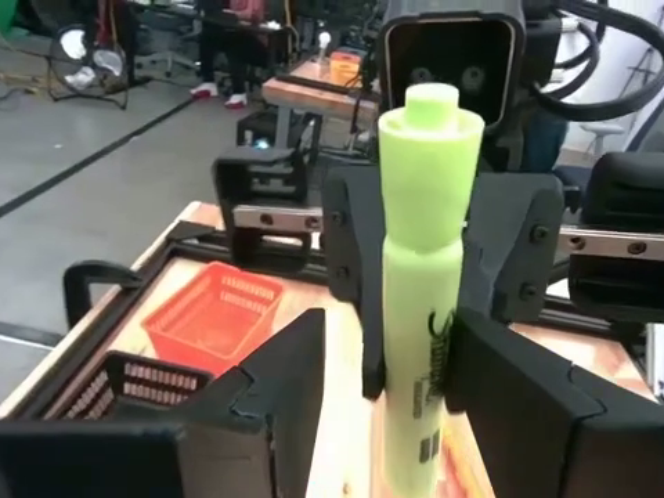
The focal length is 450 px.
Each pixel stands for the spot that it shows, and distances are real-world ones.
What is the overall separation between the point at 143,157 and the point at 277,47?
1547 mm

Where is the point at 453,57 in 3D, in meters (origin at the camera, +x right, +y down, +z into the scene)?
(0.043, -0.067, 0.156)

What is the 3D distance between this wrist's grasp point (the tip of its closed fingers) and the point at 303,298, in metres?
0.567

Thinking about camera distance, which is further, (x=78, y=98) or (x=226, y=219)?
(x=78, y=98)

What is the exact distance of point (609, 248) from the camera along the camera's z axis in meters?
0.155

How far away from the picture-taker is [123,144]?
3338 mm

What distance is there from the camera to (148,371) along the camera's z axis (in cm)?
45.8

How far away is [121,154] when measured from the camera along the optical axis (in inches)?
124.41

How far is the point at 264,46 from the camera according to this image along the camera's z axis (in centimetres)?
409.7

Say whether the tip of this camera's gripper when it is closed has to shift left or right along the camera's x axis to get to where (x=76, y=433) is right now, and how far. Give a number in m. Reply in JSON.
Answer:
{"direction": "left", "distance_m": 0.035}

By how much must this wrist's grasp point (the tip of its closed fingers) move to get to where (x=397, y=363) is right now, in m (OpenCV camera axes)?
(0.000, 0.007, -0.005)

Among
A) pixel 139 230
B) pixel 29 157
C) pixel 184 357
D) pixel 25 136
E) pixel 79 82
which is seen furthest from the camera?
pixel 79 82

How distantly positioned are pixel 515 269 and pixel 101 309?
0.546m

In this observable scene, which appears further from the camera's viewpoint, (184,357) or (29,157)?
(29,157)

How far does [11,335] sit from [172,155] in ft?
6.248

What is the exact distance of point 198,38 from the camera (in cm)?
437.6

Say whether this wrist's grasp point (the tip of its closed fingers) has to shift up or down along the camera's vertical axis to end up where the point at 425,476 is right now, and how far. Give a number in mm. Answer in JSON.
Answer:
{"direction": "down", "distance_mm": 40}

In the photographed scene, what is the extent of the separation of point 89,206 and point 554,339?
2.517 meters

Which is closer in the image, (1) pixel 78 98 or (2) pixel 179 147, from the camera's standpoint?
(2) pixel 179 147

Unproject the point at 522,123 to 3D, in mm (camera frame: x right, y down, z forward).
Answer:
(75, -49, 173)

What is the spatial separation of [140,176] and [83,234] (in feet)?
2.546

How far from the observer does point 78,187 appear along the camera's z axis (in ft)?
8.794

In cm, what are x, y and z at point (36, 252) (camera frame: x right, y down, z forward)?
(-134.6, 1.6, 209.0)

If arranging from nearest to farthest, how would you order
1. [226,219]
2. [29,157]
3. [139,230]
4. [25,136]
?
1. [226,219]
2. [139,230]
3. [29,157]
4. [25,136]

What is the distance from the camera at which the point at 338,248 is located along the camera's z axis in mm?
169

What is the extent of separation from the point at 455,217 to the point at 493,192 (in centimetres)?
6.8

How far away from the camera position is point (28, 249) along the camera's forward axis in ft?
6.896
